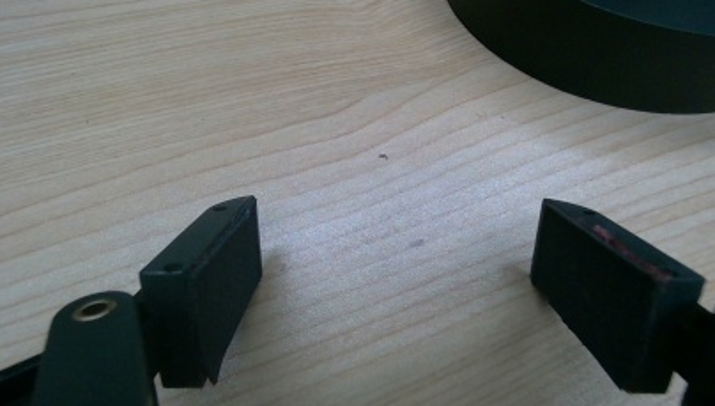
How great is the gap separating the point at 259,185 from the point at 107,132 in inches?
2.33

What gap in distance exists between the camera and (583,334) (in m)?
0.074

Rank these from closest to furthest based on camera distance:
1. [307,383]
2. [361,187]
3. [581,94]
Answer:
[307,383]
[361,187]
[581,94]

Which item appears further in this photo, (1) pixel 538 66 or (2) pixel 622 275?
(1) pixel 538 66

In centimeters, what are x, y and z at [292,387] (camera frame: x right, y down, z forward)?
(-1.7, 4.7, 9.8)

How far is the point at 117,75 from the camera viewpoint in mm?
144

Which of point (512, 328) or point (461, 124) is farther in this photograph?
point (461, 124)

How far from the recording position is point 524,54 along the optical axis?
145 mm

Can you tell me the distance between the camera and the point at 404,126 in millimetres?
134

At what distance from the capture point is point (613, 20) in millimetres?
117

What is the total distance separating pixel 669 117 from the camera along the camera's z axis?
138 millimetres

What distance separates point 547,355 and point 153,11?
0.193 meters

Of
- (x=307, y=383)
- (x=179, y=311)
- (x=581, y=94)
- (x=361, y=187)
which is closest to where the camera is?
(x=179, y=311)

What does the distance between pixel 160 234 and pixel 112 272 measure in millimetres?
16

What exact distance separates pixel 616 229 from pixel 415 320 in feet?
0.180

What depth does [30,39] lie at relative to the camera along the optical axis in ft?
0.501

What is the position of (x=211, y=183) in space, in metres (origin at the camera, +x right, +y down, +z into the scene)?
(-0.047, -0.006, 0.123)

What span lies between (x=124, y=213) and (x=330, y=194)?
6.4 centimetres

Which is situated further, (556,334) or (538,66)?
(538,66)

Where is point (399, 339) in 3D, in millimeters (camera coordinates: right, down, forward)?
(11, 37, 104)

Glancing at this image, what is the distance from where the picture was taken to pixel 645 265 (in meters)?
0.060

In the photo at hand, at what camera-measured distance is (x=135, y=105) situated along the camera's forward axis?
0.138 meters

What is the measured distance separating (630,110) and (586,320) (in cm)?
10.5
